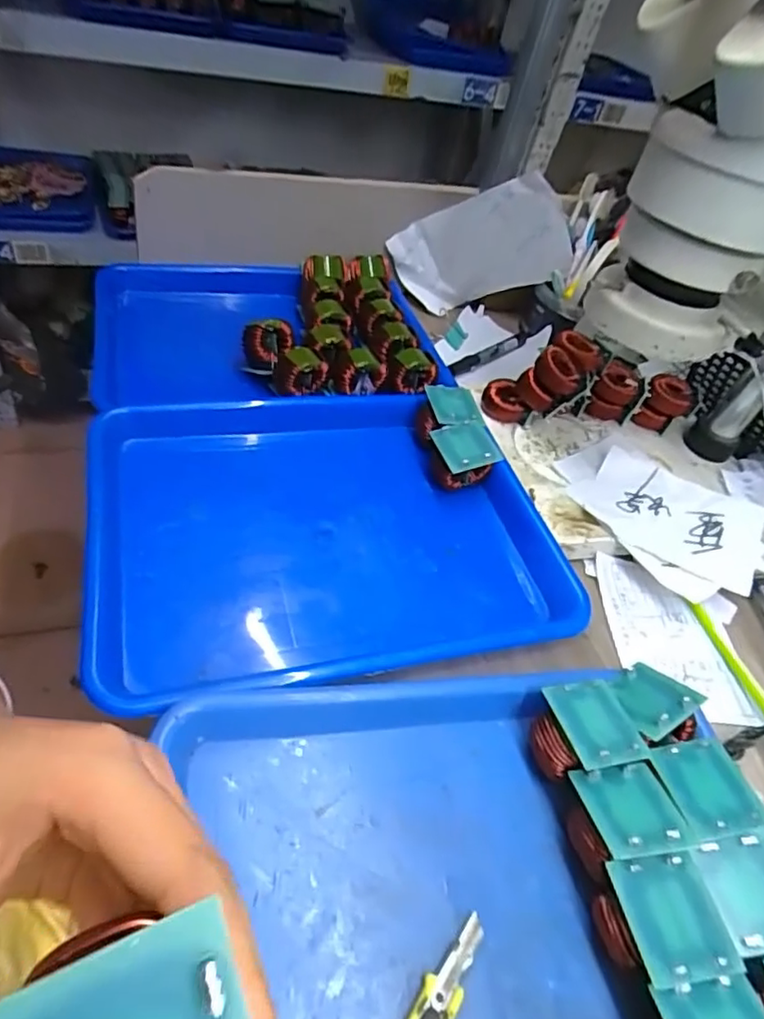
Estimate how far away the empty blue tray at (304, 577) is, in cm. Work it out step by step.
Opposite edges: (79, 682), (584, 589)
Physical size ≈ 38.2 cm
Apparent size = √((584 - 79)² + (682 - 589)²) = 513 px
Focal length ≈ 580 px
Depth = focal length · physical size / apparent size = 580 · 38.2 / 513 = 43.2 cm
